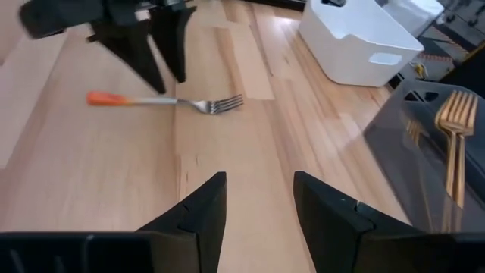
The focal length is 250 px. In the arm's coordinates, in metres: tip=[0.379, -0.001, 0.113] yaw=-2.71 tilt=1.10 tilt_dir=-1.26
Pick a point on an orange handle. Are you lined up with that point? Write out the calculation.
Orange handle: at (96, 98)
Going straight down, the gripper lands at: (219, 259)
Offset right in the image ≈ -0.147 m
Offset up in the image ≈ 0.149 m
Image right, in the arm's axes = (cos(yaw), sin(yaw)) = (cos(-2.71), sin(-2.71)) = (-0.908, -0.418)
Image up, in the arm's axes = (-sin(yaw), cos(yaw)) = (0.418, -0.908)
Move = offset right × image right + offset up × image up = -0.147 × (-0.908, -0.418) + 0.149 × (0.418, -0.908) = (0.196, -0.074) m
Target = tip + move = (0.379, -0.001) + (0.196, -0.074) = (0.575, -0.075) m
Length of the move = √(0.196² + (-0.074)²) = 0.210 m
Lined up (within 0.02 m)? 0.210 ≥ 0.02, so no
